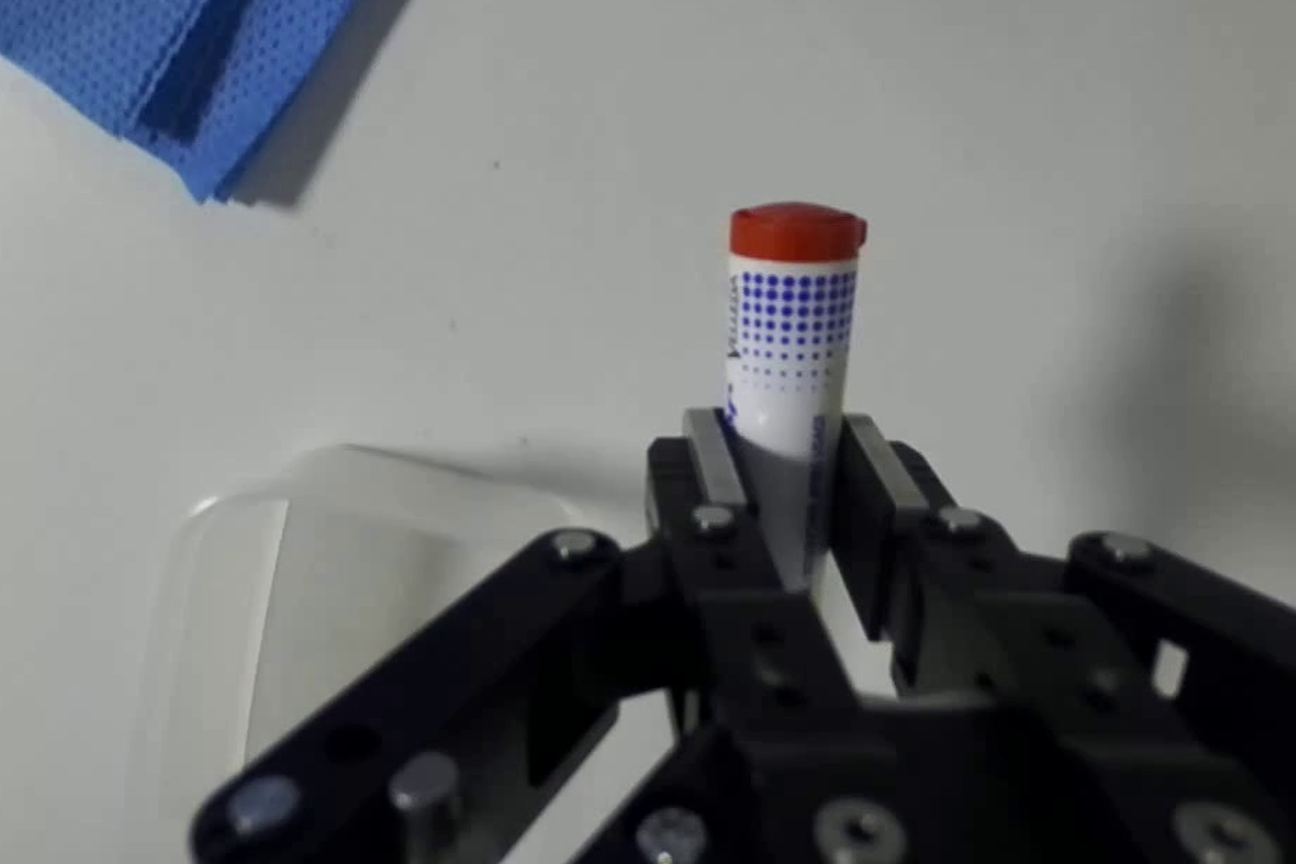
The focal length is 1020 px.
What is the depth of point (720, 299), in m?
0.267
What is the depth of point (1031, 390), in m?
0.276
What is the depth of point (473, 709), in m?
0.095
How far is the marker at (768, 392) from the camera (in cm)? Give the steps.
Real span: about 1.7 cm
Edges: (728, 387), (840, 401)
Span in pixels = sqrt((840 - 728)^2 + (401 - 387)^2) = 113 px
Distance from the camera = focal length * real span / span in pixels = 1020 * 1.7 / 113 = 15.3 cm
